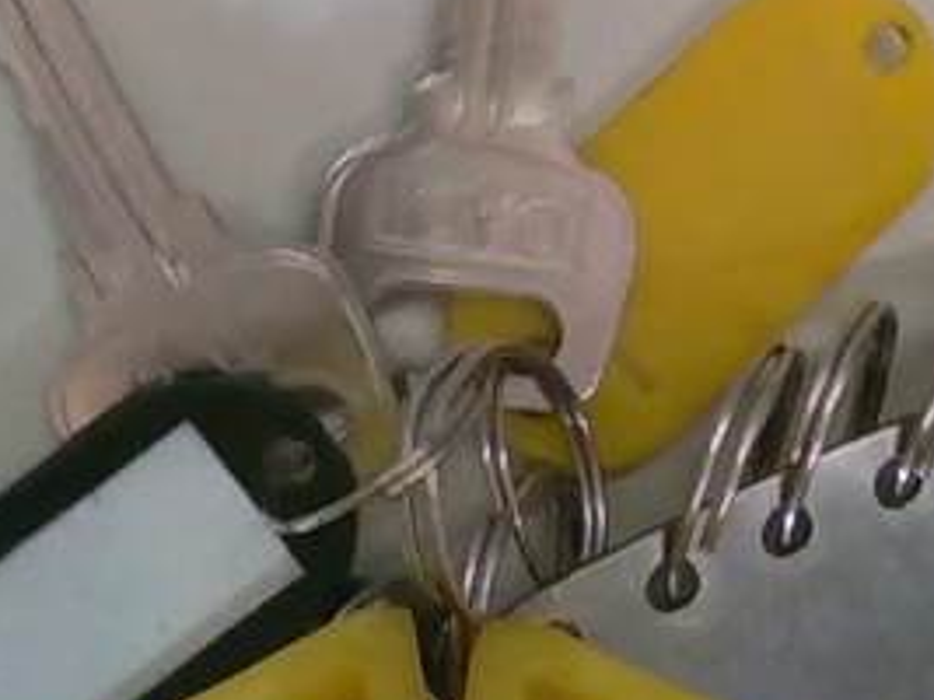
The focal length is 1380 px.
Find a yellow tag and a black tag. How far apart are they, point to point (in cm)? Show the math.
Yellow tag: at (764, 173), depth ≈ 11.3 cm
Black tag: at (64, 614), depth ≈ 10.3 cm
Gap in the image plane ≈ 6.4 cm
Depth gap = 11.3 - 10.3 = 1.0 cm
Straight-line distance = sqrt(gap in the image plane^2 + depth gap^2) = sqrt(6.4^2 + 1.0^2) = 6.5 cm
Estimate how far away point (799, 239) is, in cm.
11.3
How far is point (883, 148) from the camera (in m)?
0.11
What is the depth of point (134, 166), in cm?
10.5
